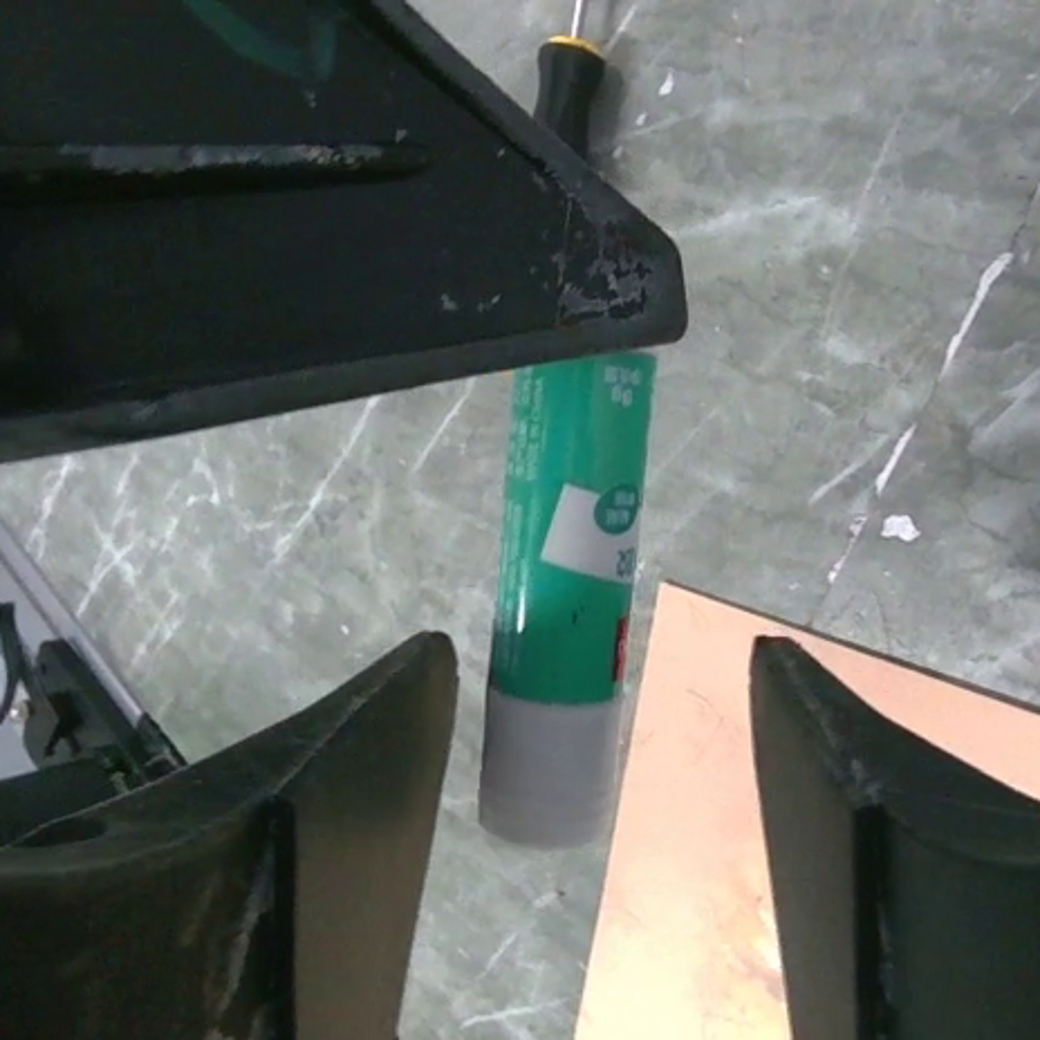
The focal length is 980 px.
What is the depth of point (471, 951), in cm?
32.0
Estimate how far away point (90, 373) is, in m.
0.095
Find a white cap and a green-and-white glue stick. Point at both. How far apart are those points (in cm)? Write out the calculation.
White cap: pixel (548, 778), depth ≈ 13.0 cm
Green-and-white glue stick: pixel (579, 402), depth ≈ 12.5 cm
Difference across the image ≈ 5.0 cm
Depth difference = 13.0 - 12.5 = 0.5 cm
Distance = √(difference across the image² + depth difference²) = √(5.0² + 0.5²) = 5.0 cm
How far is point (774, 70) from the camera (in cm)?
23.2
